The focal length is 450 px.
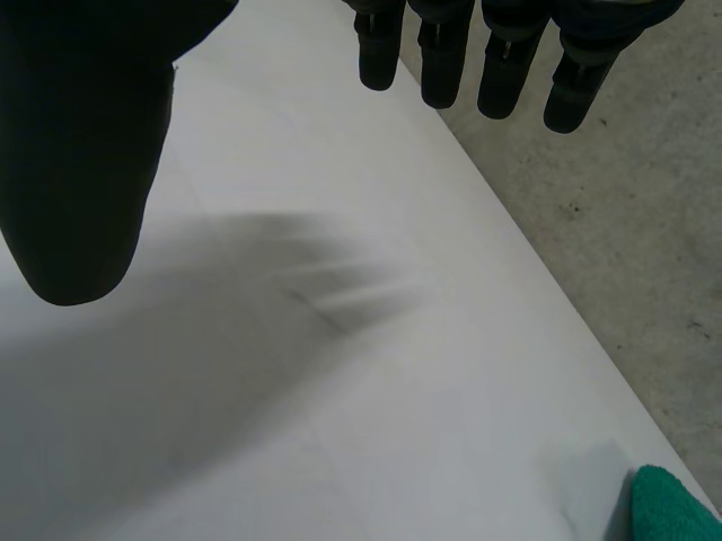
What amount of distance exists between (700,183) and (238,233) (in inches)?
22.53

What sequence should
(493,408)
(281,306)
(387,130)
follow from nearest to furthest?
(281,306) < (493,408) < (387,130)

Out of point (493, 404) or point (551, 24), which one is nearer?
point (493, 404)

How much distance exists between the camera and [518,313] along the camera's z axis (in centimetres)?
42.5

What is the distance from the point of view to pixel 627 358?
1.936 ft

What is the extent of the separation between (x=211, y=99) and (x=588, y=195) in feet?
1.72

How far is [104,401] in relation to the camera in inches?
5.17

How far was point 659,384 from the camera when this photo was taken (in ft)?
1.88

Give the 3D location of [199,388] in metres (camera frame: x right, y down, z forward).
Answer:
(-0.055, 0.043, 0.155)

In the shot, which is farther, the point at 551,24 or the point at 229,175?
the point at 551,24

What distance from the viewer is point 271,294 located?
0.21m

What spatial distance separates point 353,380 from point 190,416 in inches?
3.34

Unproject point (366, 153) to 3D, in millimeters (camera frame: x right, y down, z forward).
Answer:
(8, -96, 379)

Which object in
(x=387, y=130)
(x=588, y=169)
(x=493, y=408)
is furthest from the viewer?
(x=588, y=169)

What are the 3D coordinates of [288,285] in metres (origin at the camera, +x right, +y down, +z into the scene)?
(-0.034, 0.009, 0.218)

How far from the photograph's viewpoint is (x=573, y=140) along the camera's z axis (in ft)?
1.98

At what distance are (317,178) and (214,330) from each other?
154 millimetres

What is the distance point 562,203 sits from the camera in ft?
2.03

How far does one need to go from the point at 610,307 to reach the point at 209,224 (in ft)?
1.88

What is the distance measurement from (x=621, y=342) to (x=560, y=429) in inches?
12.62

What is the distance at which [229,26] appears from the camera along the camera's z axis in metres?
0.34

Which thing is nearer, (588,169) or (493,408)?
(493,408)

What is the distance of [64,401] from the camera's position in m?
0.12
